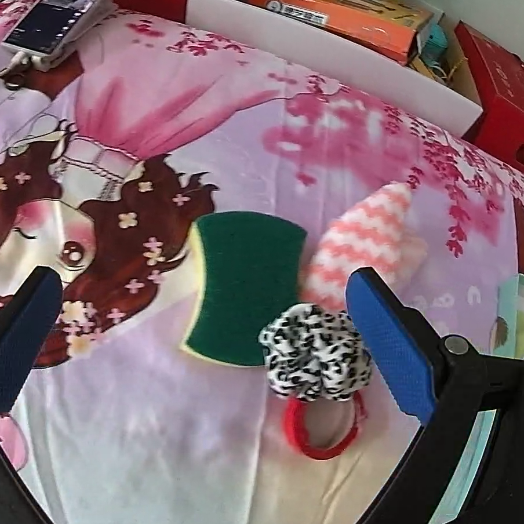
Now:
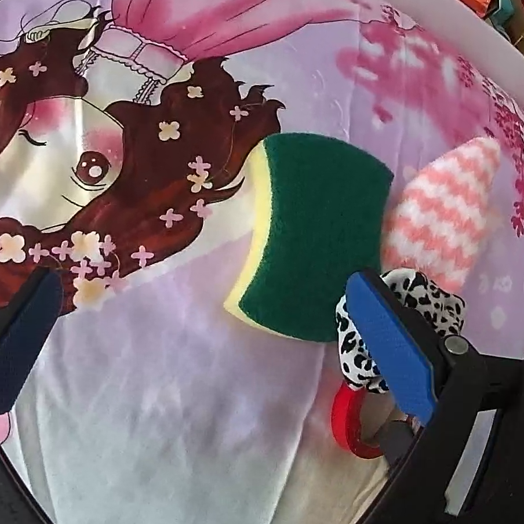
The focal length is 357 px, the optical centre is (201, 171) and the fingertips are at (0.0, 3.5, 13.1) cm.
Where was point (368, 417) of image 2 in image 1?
[316, 425]
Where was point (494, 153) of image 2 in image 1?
[402, 196]
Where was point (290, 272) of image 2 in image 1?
[227, 317]
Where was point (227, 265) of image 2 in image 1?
[179, 317]
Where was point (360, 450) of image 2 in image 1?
[314, 454]
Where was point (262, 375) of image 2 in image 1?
[217, 397]
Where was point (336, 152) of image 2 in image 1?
[256, 222]
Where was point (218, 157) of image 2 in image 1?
[167, 236]
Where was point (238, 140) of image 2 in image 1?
[181, 221]
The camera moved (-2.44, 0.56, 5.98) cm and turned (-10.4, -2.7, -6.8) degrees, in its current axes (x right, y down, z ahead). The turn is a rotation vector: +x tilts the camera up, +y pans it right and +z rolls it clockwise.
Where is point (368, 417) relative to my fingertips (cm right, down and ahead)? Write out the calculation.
Same point in image 1: (316, 425)
Lens distortion: too large to triangulate
Estimated depth ≈ 14.6 cm
Right of the camera ≈ 9.2 cm
Down from the camera ≈ 13.5 cm
Offset = (right, down, depth) - fingertips = (9.2, 13.5, 14.6) - (0.0, 3.5, 13.1) = (9.2, 10.0, 1.5) cm
Between the fingers? no
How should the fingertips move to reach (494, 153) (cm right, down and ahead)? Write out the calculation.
Same point in image 1: (402, 196)
Lens distortion: too large to triangulate
Estimated depth ≈ 16.6 cm
Right of the camera ≈ 18.1 cm
Down from the camera ≈ -1.1 cm
Offset = (right, down, depth) - fingertips = (18.1, -1.1, 16.6) - (0.0, 3.5, 13.1) = (18.1, -4.6, 3.5) cm
Between the fingers? no
